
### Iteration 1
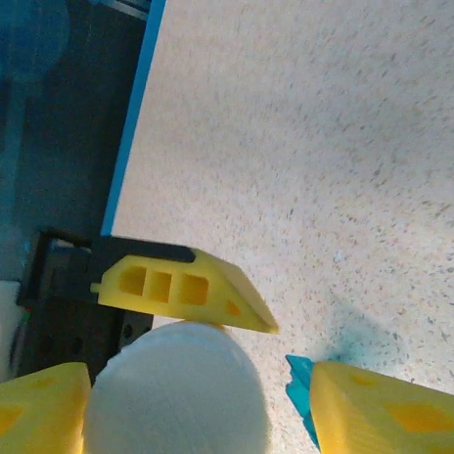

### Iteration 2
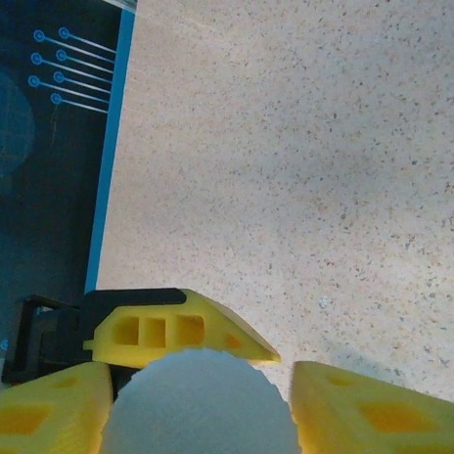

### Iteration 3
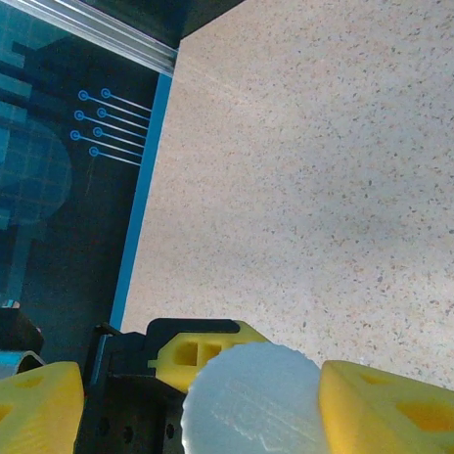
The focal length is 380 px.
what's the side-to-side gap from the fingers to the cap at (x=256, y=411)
I'd say 14 millimetres right.
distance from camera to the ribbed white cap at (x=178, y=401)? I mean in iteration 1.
Roughly 79 millimetres.
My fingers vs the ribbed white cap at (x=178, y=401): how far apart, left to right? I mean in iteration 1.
Just about 5 millimetres left.
